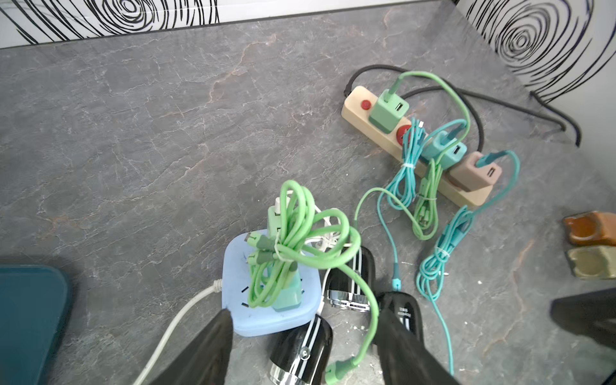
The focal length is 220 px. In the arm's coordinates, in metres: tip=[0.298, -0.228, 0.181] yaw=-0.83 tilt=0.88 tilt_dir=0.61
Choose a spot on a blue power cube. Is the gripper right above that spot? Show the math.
Blue power cube: pixel (269, 320)
Where the gripper would land: (287, 305)
Gap right in the picture ≈ -0.015 m
Gap up in the picture ≈ -0.012 m
Picture right, in the arm's axes = (cos(yaw), sin(yaw)) = (cos(-0.83), sin(-0.83)) = (0.675, -0.738)
Picture up, in the arm's axes = (-sin(yaw), cos(yaw)) = (0.738, 0.675)
Move = gap right * picture right + gap up * picture up = -0.015 * (0.675, -0.738) + (-0.012) * (0.738, 0.675) = (-0.019, 0.003) m
Target = tip + move = (0.298, -0.228) + (-0.019, 0.003) = (0.279, -0.225) m
Distance to move = sqrt((-0.019)^2 + 0.003^2) = 0.019 m
Lined up (within 0.02 m)? 0.019 < 0.02, so yes
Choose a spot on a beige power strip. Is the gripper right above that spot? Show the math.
Beige power strip: pixel (353, 110)
Where the gripper would land: (287, 305)
Gap right in the picture ≈ 0.100 m
Gap up in the picture ≈ 0.259 m
Picture right, in the arm's axes = (cos(yaw), sin(yaw)) = (cos(-0.83), sin(-0.83)) = (0.675, -0.738)
Picture up, in the arm's axes = (-sin(yaw), cos(yaw)) = (0.738, 0.675)
Move = gap right * picture right + gap up * picture up = 0.100 * (0.675, -0.738) + 0.259 * (0.738, 0.675) = (0.259, 0.101) m
Target = tip + move = (0.298, -0.228) + (0.259, 0.101) = (0.557, -0.127) m
Distance to move = sqrt(0.259^2 + 0.101^2) = 0.278 m
Lined up (within 0.02 m)? 0.278 >= 0.02, so no
